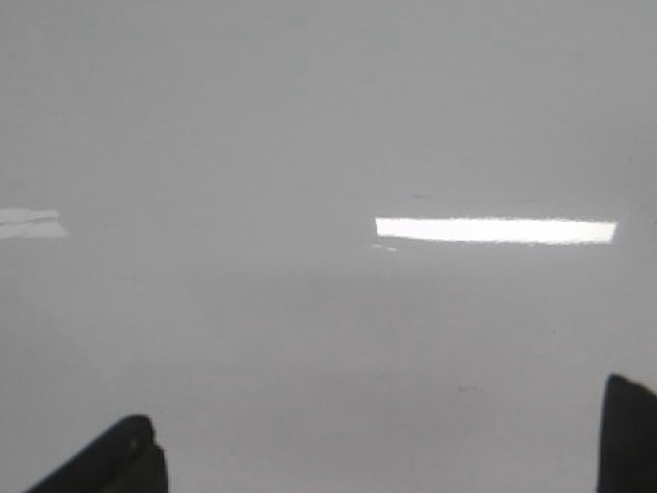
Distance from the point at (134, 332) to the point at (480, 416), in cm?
18.9 centimetres
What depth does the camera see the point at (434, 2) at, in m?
0.367 metres
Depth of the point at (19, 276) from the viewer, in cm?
39.9 centimetres
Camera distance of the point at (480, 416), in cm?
36.2 centimetres
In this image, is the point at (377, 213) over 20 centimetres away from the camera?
yes
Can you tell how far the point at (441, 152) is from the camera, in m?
0.367 metres
